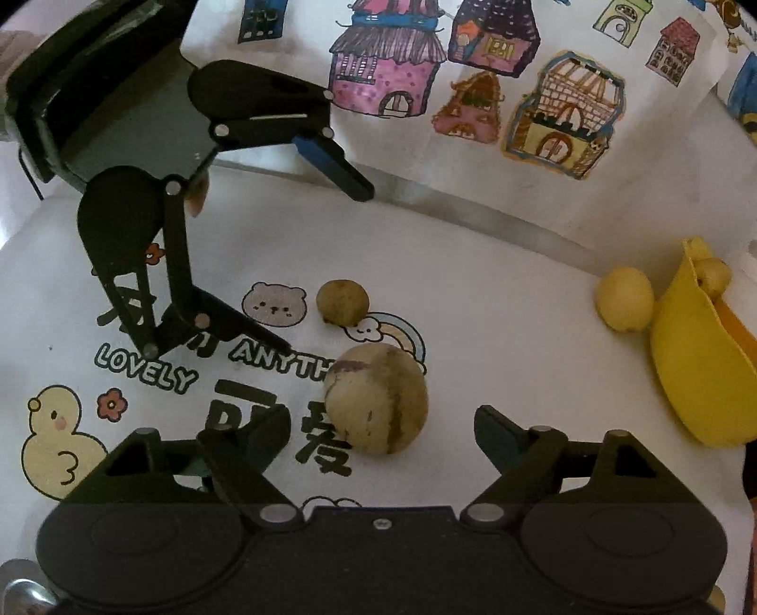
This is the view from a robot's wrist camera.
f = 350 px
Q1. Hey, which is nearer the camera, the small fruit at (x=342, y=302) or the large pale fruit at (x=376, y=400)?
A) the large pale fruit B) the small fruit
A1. A) the large pale fruit

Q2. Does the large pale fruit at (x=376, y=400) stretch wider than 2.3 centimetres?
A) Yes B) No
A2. A) Yes

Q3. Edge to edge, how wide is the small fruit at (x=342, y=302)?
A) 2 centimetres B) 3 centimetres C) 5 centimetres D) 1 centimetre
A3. B) 3 centimetres

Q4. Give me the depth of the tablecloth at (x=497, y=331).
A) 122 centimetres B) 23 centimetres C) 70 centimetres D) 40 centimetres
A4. B) 23 centimetres

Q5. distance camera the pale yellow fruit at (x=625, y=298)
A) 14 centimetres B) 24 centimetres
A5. B) 24 centimetres

